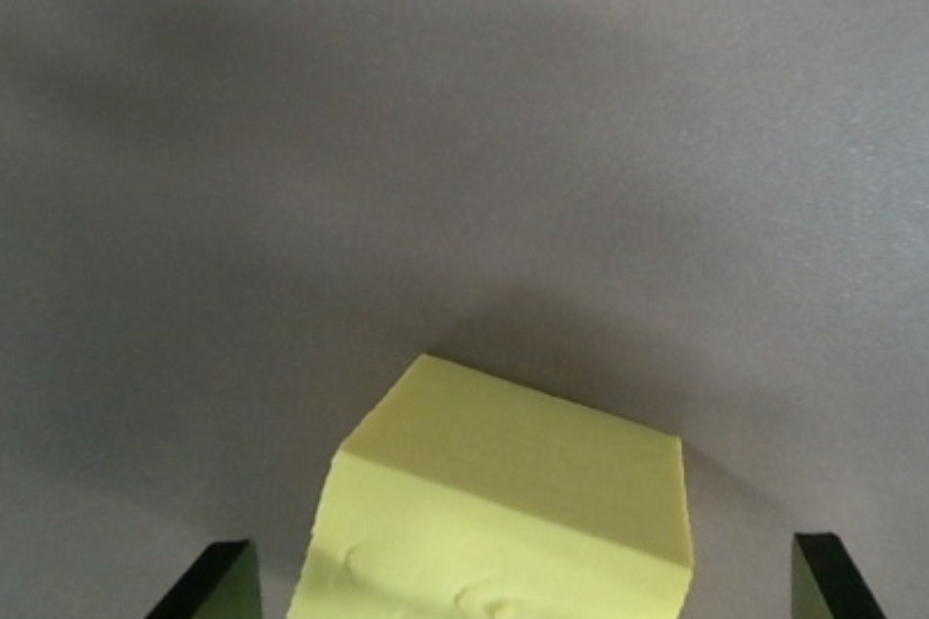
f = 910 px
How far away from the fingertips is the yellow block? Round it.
approx. 2 centimeters

